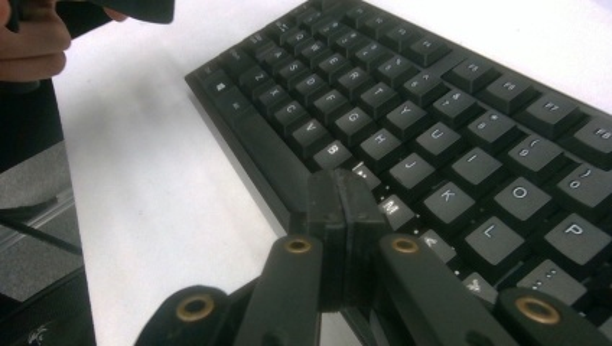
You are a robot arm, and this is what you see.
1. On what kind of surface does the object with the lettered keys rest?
It rests on a flat white surface that appears to be a tabletop.
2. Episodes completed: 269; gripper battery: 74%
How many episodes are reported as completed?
The number of episodes reported as completed is 269.
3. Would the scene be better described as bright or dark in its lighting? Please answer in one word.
Bright
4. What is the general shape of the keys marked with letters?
The keys marked with letters are roughly square.
5. Which is closest to the camera between the surface at <127, 118> and the black keyboard at <446, 123>? Answer in a sentence.
That would be the black keyboard at <446, 123>.
